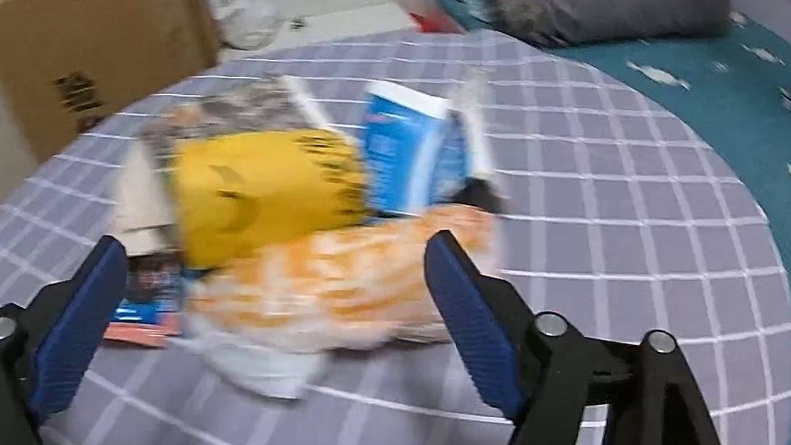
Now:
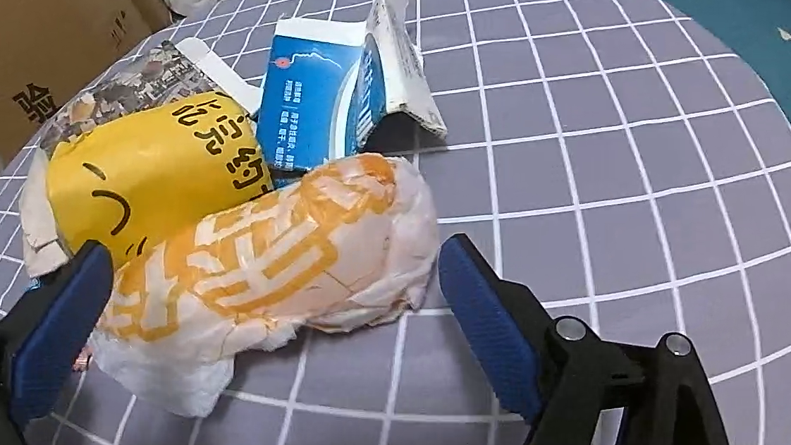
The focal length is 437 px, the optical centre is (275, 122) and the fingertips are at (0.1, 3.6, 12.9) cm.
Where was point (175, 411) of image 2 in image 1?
[264, 393]
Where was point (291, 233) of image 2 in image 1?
[406, 255]
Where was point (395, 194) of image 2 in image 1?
[489, 240]
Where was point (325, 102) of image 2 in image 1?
[410, 160]
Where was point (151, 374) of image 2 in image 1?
[247, 358]
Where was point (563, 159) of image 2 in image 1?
[592, 240]
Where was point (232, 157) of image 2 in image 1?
[343, 188]
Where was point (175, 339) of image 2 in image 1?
[284, 329]
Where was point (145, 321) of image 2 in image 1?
[261, 310]
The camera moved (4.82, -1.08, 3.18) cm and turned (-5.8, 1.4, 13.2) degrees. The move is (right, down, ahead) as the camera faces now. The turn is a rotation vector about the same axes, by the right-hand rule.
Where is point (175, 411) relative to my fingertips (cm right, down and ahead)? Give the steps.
Match in image 1: (264, 393)
Lens distortion: too large to triangulate
Depth ~ 12.1 cm
Right of the camera ~ -3.4 cm
Down from the camera ~ 9.8 cm
From the fingertips = (right, down, depth) - fingertips = (-3.4, 9.8, 12.1) - (0.1, 3.6, 12.9) = (-3.5, 6.2, -0.8) cm
Is that point where the fingertips would close? no
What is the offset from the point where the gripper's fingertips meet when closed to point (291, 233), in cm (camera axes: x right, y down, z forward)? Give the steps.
Match in image 1: (406, 255)
Lens distortion: too large to triangulate
Depth ~ 12.6 cm
Right of the camera = (x - centre x) * depth / focal length = (291 - 275) * 12.6 / 437 = 0.5 cm
Down from the camera = (y - centre y) * depth / focal length = (233 - 122) * 12.6 / 437 = 3.2 cm
From the fingertips = (right, down, depth) - fingertips = (0.5, 3.2, 12.6) - (0.1, 3.6, 12.9) = (0.4, -0.4, -0.3) cm
Is that point where the fingertips would close? yes
